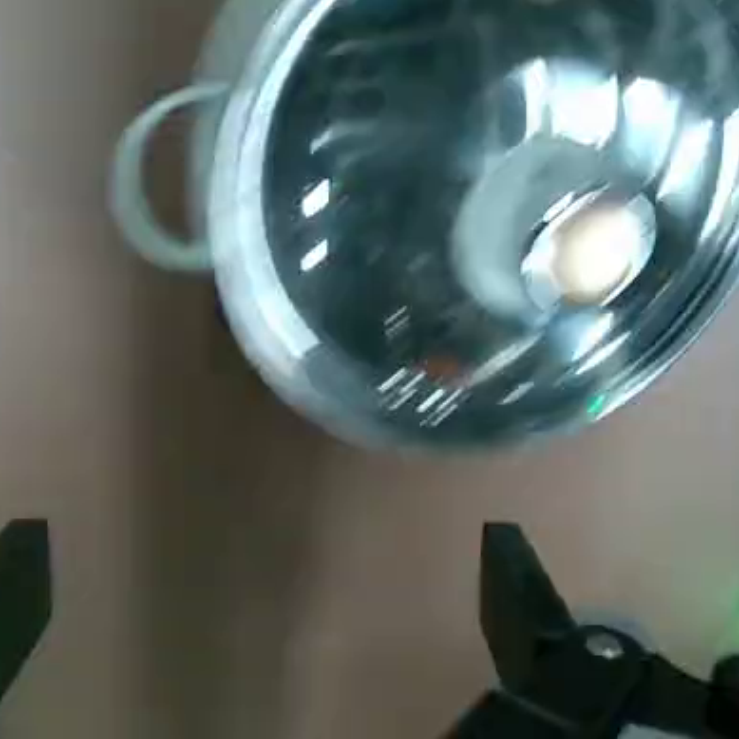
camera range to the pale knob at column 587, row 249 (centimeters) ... 26.4
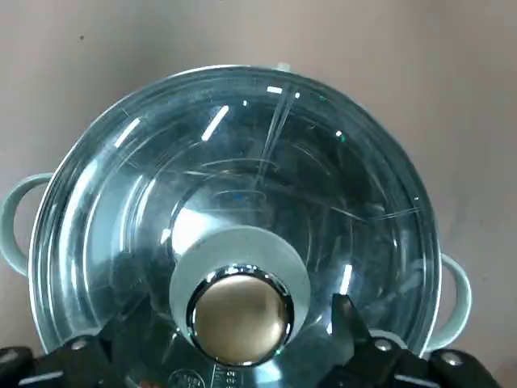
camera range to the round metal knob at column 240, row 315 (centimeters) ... 12.6
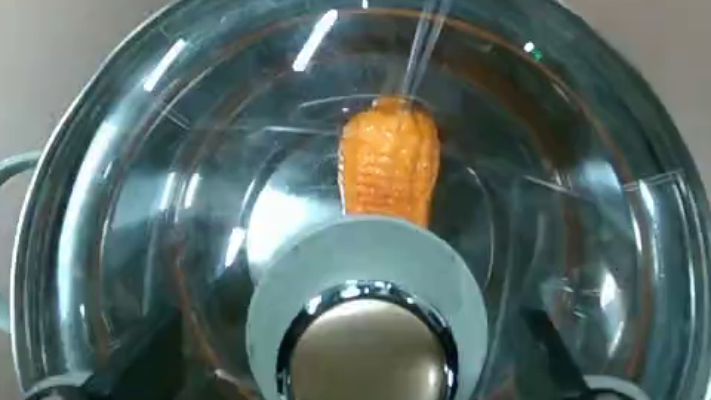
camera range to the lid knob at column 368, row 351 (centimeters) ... 11.8
